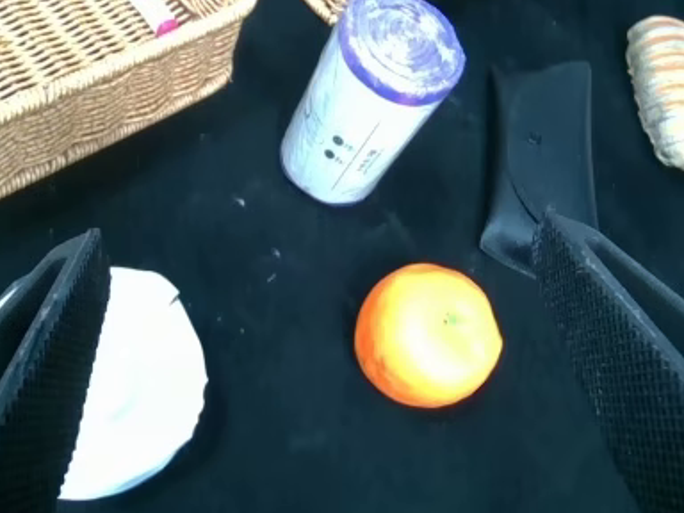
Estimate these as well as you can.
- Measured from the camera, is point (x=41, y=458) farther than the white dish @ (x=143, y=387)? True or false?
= False.
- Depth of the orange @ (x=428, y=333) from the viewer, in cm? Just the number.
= 29.0
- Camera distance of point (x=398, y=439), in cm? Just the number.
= 31.1
